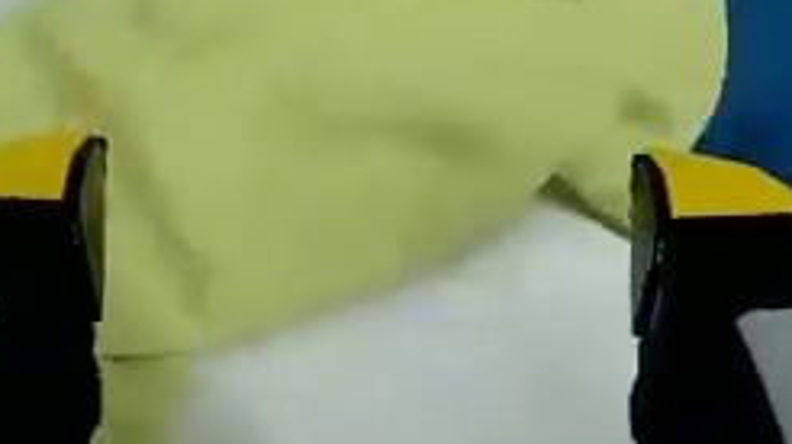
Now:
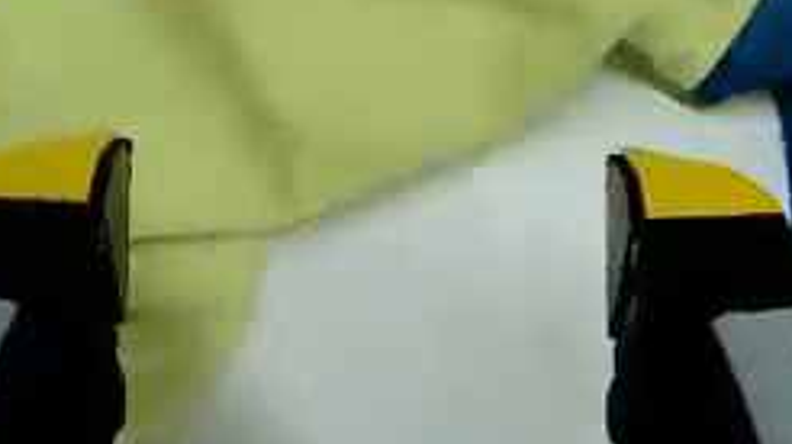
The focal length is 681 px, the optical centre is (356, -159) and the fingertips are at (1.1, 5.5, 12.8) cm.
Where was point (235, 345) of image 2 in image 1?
out of view
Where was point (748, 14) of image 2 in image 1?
[696, 137]
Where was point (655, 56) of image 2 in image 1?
[587, 192]
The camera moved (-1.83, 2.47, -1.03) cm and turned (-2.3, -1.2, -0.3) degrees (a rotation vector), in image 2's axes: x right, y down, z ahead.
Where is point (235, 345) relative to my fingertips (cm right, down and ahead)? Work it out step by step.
Same point in image 1: out of view, so can't triangulate
Estimated depth ≈ 12.4 cm
Right of the camera ≈ -2.8 cm
Down from the camera ≈ 11.7 cm
Offset = (right, down, depth) − fingertips = (-2.8, 11.7, 12.4) − (1.1, 5.5, 12.8) = (-3.9, 6.2, -0.4) cm
If I closed now, would that point be between the fingertips? no
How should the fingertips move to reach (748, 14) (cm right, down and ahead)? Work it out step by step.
Same point in image 1: (696, 137)
Lens distortion: too large to triangulate
Estimated depth ≈ 16.3 cm
Right of the camera ≈ 10.9 cm
Down from the camera ≈ 4.8 cm
Offset = (right, down, depth) − fingertips = (10.9, 4.8, 16.3) − (1.1, 5.5, 12.8) = (9.8, -0.7, 3.5) cm
If I closed now, would that point be between the fingertips? no
